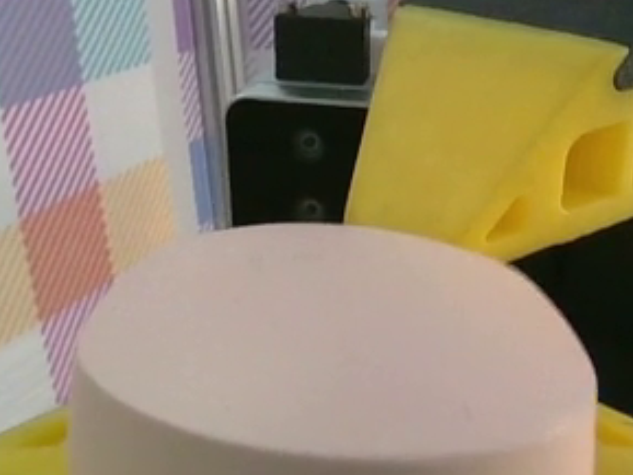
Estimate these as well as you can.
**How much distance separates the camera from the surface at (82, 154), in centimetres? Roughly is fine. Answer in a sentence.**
Along the camera's viewing axis, the surface at (82, 154) is 72 cm out.

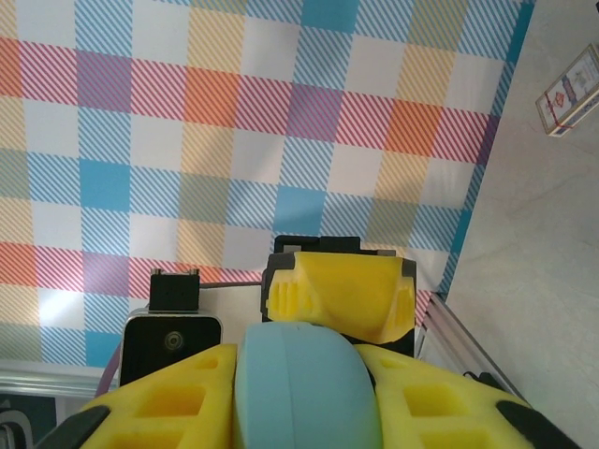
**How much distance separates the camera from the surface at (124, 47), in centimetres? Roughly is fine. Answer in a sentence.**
Along the camera's viewing axis, the surface at (124, 47) is 59 cm out.

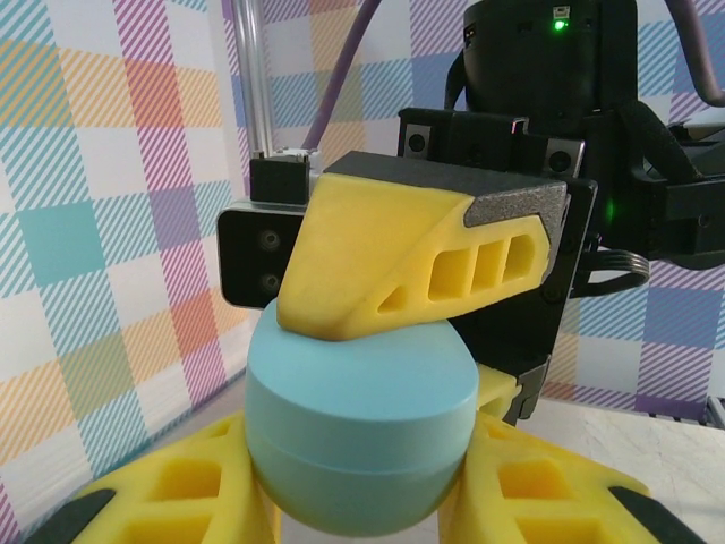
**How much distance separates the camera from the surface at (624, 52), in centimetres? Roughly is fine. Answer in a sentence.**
Along the camera's viewing axis, the surface at (624, 52) is 18 cm out.

